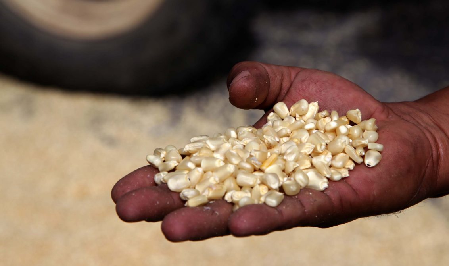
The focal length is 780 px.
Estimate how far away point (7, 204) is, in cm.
56.9
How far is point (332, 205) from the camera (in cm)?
40.6
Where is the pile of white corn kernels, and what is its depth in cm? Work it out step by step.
Pixel: (270, 157)
Endpoints: (155, 180), (378, 135)
Size in the image = √((378 − 155)² + (180 − 135)²) = 227 px
Actual size ≈ 12.5 cm
Depth = focal length × actual size / size in the image = 780 × 12.5 / 227 = 43.0 cm
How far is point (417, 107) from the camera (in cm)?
49.2
